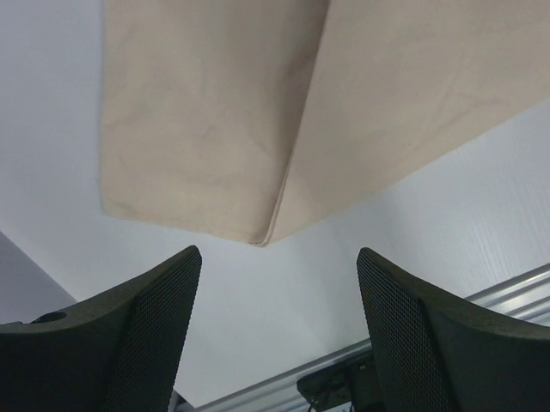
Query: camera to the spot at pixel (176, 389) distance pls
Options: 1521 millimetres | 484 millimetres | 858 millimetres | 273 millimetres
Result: 484 millimetres
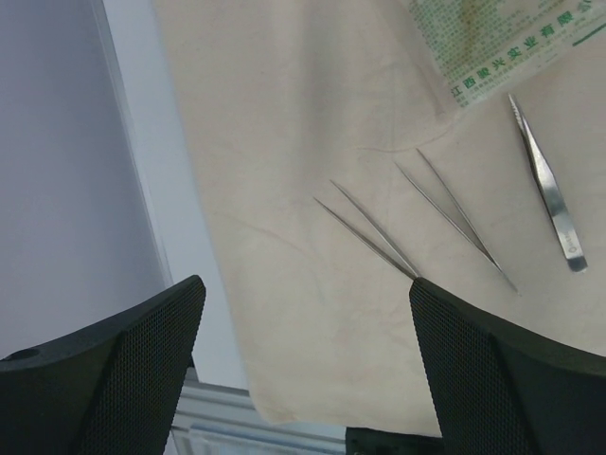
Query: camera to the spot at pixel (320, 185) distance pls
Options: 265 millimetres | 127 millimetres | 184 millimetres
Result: 265 millimetres
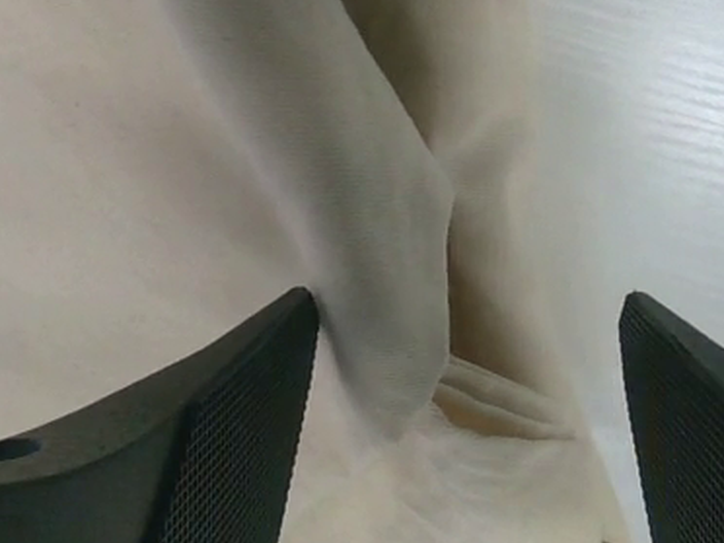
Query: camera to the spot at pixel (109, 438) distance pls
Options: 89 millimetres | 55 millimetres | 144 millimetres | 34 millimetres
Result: 89 millimetres
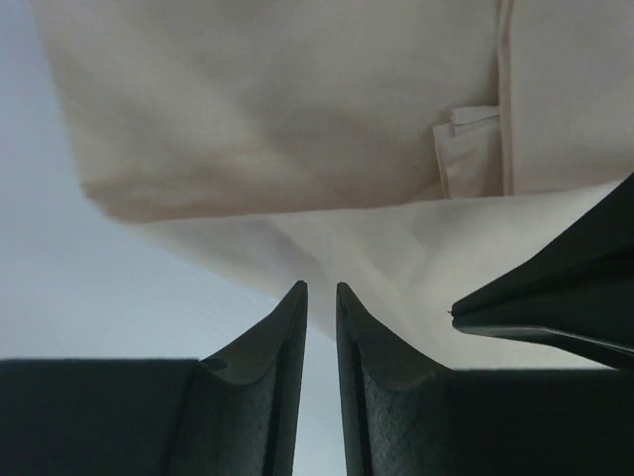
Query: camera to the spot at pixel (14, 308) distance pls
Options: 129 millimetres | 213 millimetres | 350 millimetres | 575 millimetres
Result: 213 millimetres
